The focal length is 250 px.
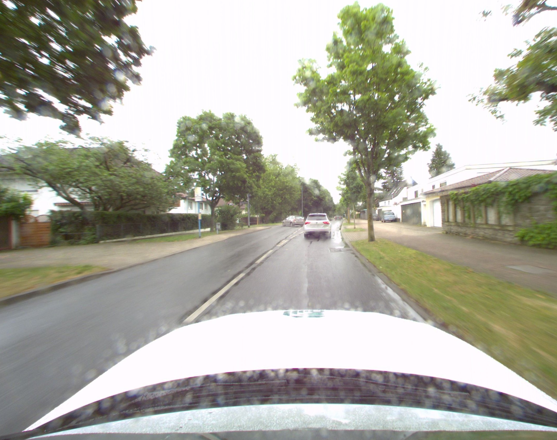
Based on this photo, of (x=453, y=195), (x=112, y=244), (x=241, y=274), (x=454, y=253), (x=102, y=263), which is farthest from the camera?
(x=112, y=244)

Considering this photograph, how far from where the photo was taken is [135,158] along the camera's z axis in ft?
59.8

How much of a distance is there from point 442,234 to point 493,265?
7.90m

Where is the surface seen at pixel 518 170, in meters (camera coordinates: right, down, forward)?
(15.43, -3.14, 14.81)

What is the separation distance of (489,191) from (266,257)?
29.4 feet

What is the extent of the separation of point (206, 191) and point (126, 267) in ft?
50.3

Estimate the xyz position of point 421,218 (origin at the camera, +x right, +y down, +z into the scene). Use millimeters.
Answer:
(14380, -173, 24042)

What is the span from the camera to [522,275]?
15.0 ft

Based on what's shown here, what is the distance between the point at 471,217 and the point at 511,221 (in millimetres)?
2597

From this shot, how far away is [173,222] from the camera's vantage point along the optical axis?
25.6 metres

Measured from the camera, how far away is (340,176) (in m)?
36.6

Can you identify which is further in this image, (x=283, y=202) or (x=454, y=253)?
(x=283, y=202)

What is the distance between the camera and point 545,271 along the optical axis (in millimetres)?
4612

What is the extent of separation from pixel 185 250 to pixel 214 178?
45.7 feet

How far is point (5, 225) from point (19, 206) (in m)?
1.21

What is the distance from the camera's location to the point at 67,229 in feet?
55.7

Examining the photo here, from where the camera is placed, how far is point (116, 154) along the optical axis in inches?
659

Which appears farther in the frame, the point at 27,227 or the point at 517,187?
the point at 27,227

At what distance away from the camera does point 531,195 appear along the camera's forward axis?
292 inches

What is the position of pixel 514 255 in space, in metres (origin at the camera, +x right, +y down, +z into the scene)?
(6.28, 0.93, 6.20)

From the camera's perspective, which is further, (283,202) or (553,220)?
(283,202)

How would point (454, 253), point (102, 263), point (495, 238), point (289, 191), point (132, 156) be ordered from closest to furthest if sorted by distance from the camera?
point (454, 253) → point (102, 263) → point (495, 238) → point (132, 156) → point (289, 191)

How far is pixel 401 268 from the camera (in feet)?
20.8
